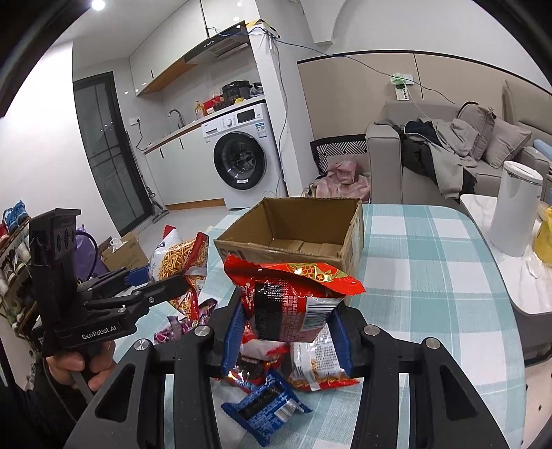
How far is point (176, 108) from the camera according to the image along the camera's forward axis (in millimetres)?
2211

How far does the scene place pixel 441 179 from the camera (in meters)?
0.889

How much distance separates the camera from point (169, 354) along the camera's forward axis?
0.203 feet

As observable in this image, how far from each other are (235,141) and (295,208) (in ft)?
4.759

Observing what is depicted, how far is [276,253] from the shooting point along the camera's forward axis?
25.4 centimetres

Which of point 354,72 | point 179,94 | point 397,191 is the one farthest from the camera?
point 179,94

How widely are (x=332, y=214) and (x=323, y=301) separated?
29.5cm

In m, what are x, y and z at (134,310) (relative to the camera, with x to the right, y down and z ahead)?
(-0.112, 0.053, 0.120)

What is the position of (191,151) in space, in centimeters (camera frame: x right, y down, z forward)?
(-97.7, -89.5, 188.5)

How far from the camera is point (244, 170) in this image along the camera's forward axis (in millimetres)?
1715

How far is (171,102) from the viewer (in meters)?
2.173

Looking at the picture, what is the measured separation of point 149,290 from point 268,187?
1600mm

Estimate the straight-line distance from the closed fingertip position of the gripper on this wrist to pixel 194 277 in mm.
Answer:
99

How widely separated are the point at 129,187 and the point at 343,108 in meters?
2.612

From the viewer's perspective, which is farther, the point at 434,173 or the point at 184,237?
the point at 184,237

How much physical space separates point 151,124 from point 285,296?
322.8cm

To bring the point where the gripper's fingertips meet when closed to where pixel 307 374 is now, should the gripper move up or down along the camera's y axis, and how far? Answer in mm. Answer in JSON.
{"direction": "down", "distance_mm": 98}

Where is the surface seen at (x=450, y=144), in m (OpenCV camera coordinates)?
(1.035, -0.592, 0.931)

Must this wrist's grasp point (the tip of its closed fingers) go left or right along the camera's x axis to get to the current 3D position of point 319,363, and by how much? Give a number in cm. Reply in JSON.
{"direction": "right", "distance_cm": 3.1}

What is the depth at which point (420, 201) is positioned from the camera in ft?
3.493

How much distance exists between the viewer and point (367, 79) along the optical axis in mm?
1370

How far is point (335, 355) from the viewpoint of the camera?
0.179 metres

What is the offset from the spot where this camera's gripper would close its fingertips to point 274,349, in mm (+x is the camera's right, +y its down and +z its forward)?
(-14, 81, 74)

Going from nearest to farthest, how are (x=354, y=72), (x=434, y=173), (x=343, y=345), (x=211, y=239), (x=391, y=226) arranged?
(x=343, y=345) < (x=391, y=226) < (x=211, y=239) < (x=434, y=173) < (x=354, y=72)

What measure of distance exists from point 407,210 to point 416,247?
0.499 feet

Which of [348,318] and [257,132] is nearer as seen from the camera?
[348,318]

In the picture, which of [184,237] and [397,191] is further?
[184,237]
